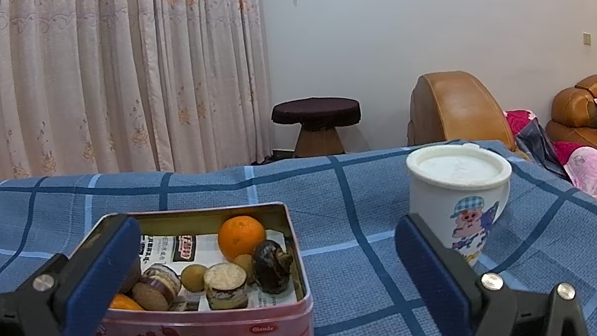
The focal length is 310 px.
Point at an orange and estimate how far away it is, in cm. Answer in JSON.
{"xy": [240, 237], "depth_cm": 27.1}
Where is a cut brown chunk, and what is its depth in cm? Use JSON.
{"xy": [225, 284], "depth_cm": 21.1}
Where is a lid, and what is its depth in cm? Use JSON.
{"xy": [460, 169], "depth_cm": 23.1}
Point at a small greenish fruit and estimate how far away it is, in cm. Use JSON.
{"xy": [193, 277], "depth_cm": 23.5}
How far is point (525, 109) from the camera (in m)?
1.84
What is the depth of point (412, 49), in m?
2.15
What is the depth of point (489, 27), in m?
1.82
